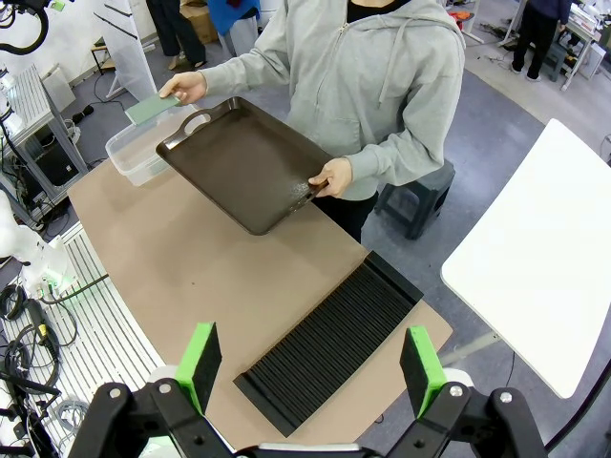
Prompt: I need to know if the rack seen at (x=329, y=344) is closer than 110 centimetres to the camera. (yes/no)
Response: yes

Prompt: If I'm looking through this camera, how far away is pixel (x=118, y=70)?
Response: About 239 centimetres.

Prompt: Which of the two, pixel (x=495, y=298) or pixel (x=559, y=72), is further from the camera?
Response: Pixel (x=559, y=72) lies farther out.

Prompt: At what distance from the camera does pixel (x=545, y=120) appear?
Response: Maybe 265 centimetres.

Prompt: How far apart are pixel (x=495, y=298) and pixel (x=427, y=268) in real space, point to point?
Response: ~104 centimetres

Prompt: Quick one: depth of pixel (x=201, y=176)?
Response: The depth is 82 centimetres.

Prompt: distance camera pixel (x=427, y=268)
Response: 190 centimetres, roughly.

